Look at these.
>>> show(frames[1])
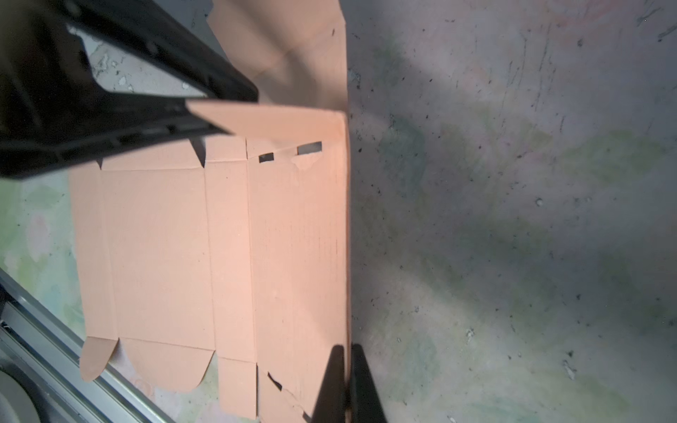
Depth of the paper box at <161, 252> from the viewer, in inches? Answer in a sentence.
The distance from the camera to the paper box at <161, 252> is 7.8 in.
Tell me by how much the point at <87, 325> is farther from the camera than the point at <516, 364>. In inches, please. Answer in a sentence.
Subtracting the depth of the point at <516, 364> from that of the point at <87, 325> gives 2.7 in.
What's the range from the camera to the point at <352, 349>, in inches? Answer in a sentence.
The camera sees the point at <352, 349> at a depth of 3.5 in.
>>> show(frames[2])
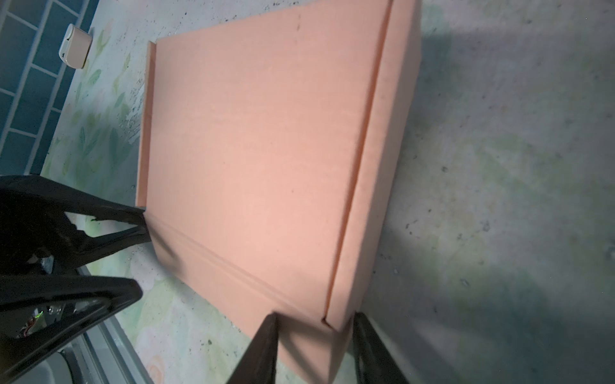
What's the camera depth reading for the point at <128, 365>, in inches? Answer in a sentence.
Seen from the camera, the point at <128, 365> lies at a depth of 7.8 in.
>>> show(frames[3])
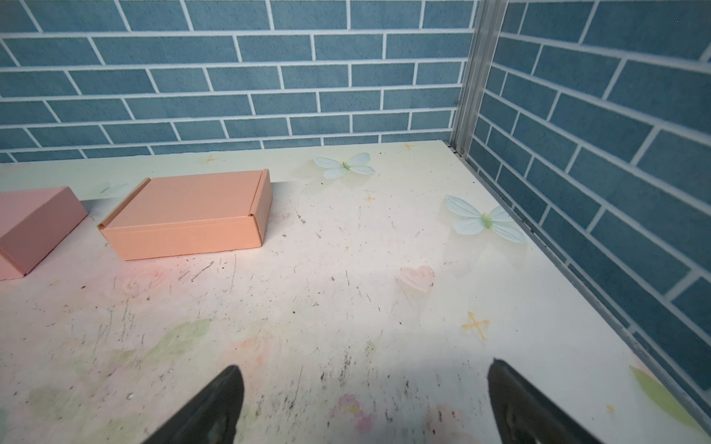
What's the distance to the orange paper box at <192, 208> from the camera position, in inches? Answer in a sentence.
The orange paper box at <192, 208> has a depth from the camera of 11.1 in.
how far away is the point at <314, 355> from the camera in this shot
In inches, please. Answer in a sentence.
Relative to the camera, the point at <314, 355> sits at a depth of 8.0 in.
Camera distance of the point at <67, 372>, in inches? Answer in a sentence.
The range from the camera to the point at <67, 372> is 7.7 in.
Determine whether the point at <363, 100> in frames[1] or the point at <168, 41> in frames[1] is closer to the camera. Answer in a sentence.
When the point at <363, 100> in frames[1] and the point at <168, 41> in frames[1] are compared by distance to the camera, the closer is the point at <168, 41> in frames[1].
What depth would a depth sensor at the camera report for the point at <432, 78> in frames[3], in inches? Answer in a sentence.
The distance from the camera to the point at <432, 78> in frames[3] is 19.4 in.
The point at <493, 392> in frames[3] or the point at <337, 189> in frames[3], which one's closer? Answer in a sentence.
In the depth comparison of the point at <337, 189> in frames[3] and the point at <493, 392> in frames[3], the closer one is the point at <493, 392> in frames[3].
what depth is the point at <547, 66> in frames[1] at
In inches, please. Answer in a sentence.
The camera sees the point at <547, 66> in frames[1] at a depth of 5.6 in.
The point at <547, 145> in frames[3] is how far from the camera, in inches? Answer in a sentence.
The point at <547, 145> in frames[3] has a depth from the camera of 13.9 in.
